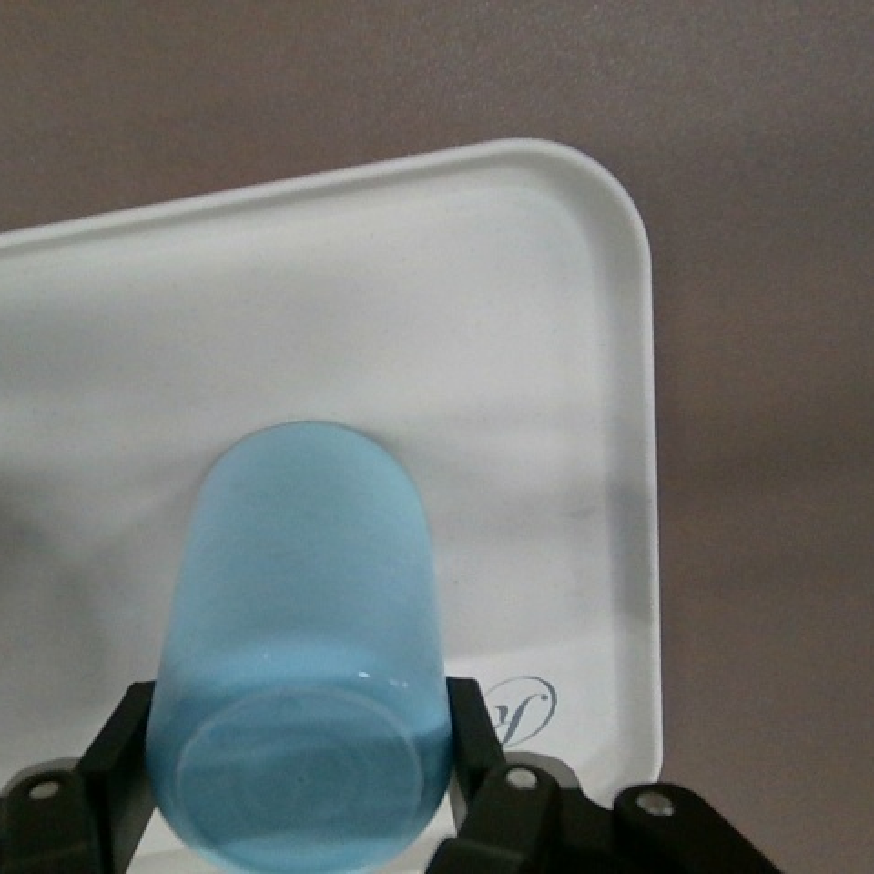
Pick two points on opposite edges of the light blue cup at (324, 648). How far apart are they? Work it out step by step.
Real size ≈ 5.3 cm
Edge pixels: (164, 648), (439, 648)
Size in the image = 439 - 164 = 275 px
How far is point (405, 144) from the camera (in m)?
0.169
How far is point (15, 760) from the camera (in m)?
0.218
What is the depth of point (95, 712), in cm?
21.5
